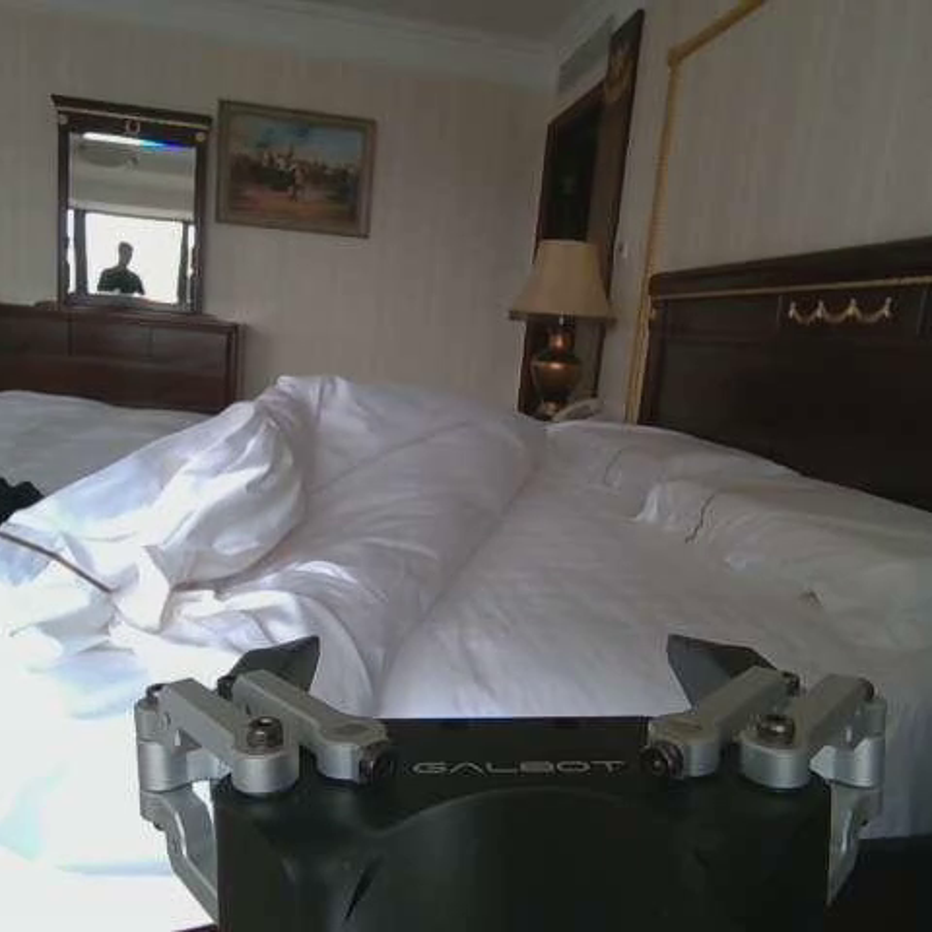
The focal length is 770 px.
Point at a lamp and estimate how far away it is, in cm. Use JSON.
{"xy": [564, 290], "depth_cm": 298.5}
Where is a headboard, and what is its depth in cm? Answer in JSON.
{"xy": [898, 369], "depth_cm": 159.1}
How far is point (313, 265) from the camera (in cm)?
414.5
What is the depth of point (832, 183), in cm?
187.8
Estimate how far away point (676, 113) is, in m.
2.72
